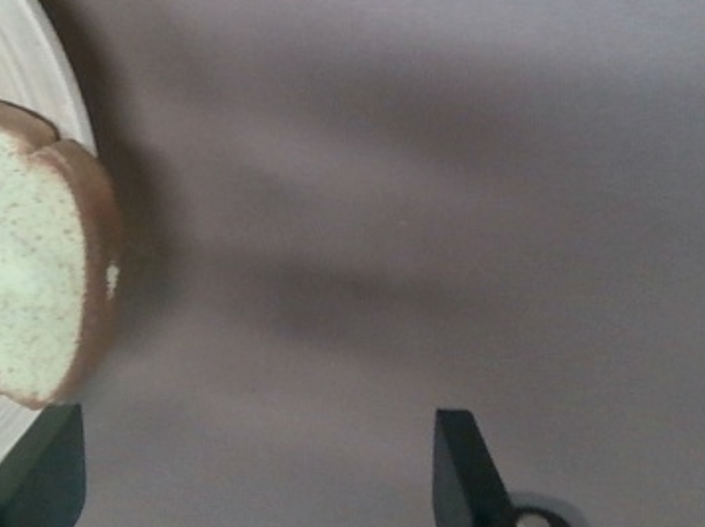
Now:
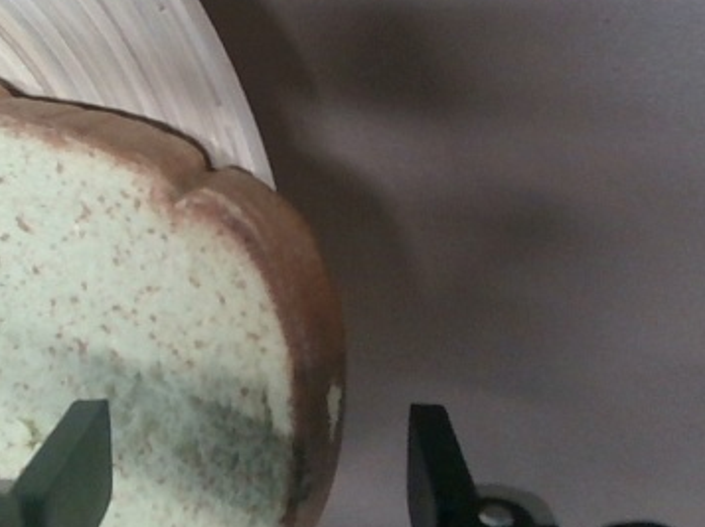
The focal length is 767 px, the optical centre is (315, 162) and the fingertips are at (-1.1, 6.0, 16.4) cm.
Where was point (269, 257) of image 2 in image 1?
[77, 186]
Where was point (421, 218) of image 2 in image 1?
[201, 188]
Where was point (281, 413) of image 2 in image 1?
[79, 276]
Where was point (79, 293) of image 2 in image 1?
out of view
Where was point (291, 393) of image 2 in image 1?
[84, 264]
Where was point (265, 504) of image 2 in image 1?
[69, 334]
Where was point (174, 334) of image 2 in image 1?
[25, 232]
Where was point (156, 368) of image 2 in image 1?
[14, 254]
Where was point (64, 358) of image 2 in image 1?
out of view
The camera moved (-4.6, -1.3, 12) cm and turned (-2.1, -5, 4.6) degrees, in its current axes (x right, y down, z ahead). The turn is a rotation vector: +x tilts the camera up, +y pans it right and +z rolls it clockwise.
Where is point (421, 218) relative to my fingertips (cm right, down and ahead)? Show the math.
Same point in image 1: (201, 188)
Lens distortion: small
Without the rotation = (201, 188) rotated by (2.1, 5, -4.6) degrees = (270, 166)
Shift in x = 270 - 421 = -151 px
Pixels from centre = 270 - 315 = -45 px
Depth = (focal length * move right - pixels from centre * move ahead) / shift = (767 * (-4.6) - (-45) * 12) / (-151) = (-3528.2 - (-540)) / (-151) = -2988.2 / (-151) = 19.8 cm
Right of the camera = (x - centre x) * depth / focal length = (421 - 315) * 19.8 / 767 = 2.7 cm
Down from the camera = (y - centre y) * depth / focal length = (218 - 162) * 19.8 / 767 = 1.4 cm
Offset = (right, down, depth) - fingertips = (2.7, 1.4, 19.8) - (-1.1, 6.0, 16.4) = (3.8, -4.6, 3.4) cm
Between the fingers? no
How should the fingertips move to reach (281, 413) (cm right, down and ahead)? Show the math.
Same point in image 1: (79, 276)
Lens distortion: small
Without the rotation = (79, 276) rotated by (2.1, 5, -4.6) degrees = (160, 261)
Shift in y = 261 - 413 = -152 px
Pixels from centre = 261 - 162 = 99 px
Depth = (focal length * move down - pixels from centre * move ahead) / shift = (767 * (-1.3) - 99 * 12) / (-152) = (-997.1 - 1188) / (-152) = -2185.1 / (-152) = 14.4 cm
Right of the camera = (x - centre x) * depth / focal length = (281 - 315) * 14.4 / 767 = -0.6 cm
Down from the camera = (y - centre y) * depth / focal length = (413 - 162) * 14.4 / 767 = 4.7 cm
Offset = (right, down, depth) - fingertips = (-0.6, 4.7, 14.4) - (-1.1, 6.0, 16.4) = (0.5, -1.3, -2.0) cm
Between the fingers? maybe
